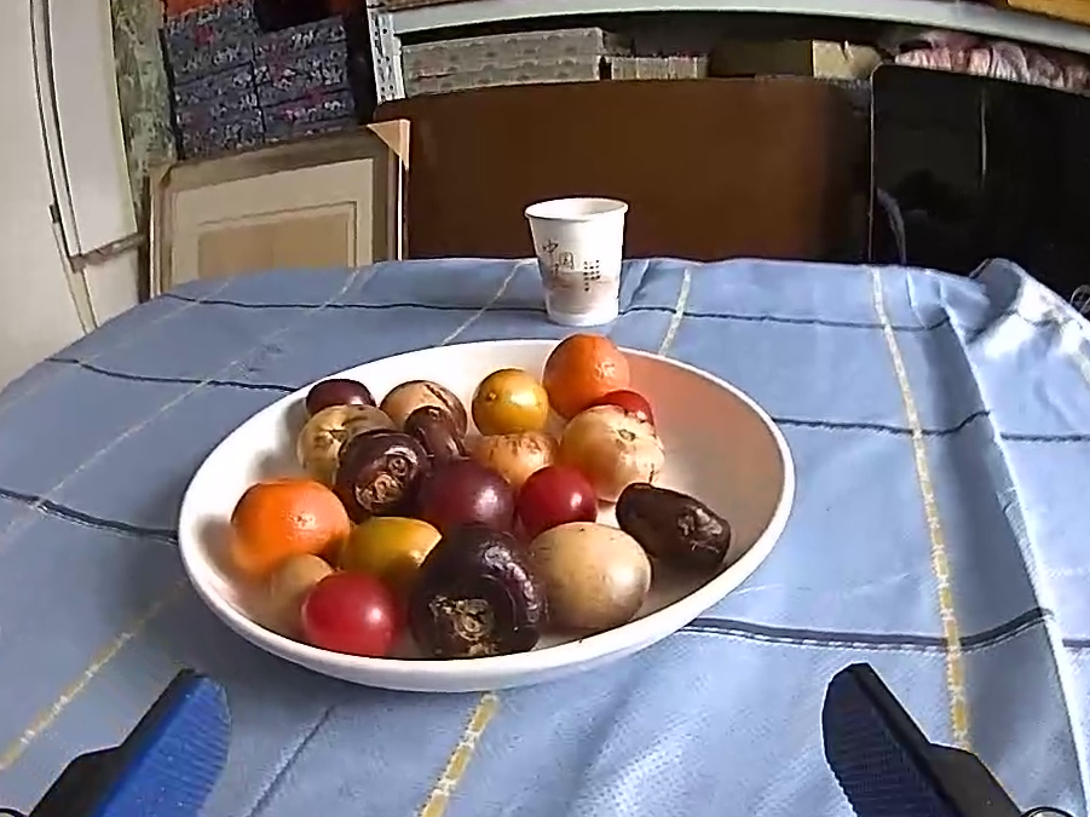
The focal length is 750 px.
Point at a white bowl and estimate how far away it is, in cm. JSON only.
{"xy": [728, 455], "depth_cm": 32.6}
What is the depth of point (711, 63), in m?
1.234
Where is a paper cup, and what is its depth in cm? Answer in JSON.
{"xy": [574, 231], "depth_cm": 49.9}
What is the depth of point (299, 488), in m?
0.274
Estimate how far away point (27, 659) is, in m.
0.265
